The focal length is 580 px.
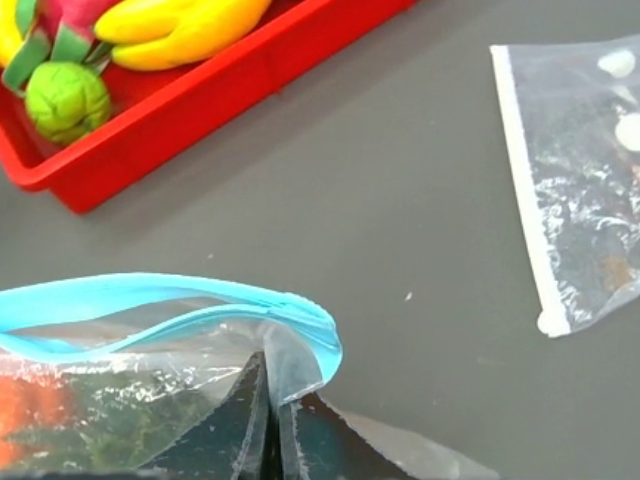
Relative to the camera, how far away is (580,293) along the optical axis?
402 millimetres

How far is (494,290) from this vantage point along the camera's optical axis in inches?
16.38

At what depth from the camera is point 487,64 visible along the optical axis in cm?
51.5

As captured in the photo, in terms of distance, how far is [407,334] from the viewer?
1.336 ft

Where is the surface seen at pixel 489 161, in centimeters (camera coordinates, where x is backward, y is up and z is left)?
(-46.8, 6.1, -13.3)

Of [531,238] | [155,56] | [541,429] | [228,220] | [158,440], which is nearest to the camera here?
[158,440]

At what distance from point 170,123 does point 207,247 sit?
0.103 metres

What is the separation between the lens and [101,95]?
1.582 feet

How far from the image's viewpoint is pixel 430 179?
0.466m

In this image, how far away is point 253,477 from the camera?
7.4cm

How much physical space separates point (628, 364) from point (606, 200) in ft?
0.391

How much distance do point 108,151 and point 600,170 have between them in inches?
14.53

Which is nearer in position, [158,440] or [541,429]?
[158,440]

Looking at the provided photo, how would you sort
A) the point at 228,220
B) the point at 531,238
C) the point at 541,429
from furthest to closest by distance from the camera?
the point at 228,220 → the point at 531,238 → the point at 541,429

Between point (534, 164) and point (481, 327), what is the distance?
0.445ft

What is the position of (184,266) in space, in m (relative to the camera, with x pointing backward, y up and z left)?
(-0.452, -0.021, 0.107)

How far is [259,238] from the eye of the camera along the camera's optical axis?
0.457m

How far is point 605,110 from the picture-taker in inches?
18.57

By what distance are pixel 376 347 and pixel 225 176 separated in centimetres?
19.4

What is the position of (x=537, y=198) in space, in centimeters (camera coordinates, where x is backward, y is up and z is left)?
(-43.6, 3.0, -15.9)

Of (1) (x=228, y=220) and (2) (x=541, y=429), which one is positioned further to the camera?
(1) (x=228, y=220)

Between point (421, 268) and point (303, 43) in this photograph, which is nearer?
point (421, 268)
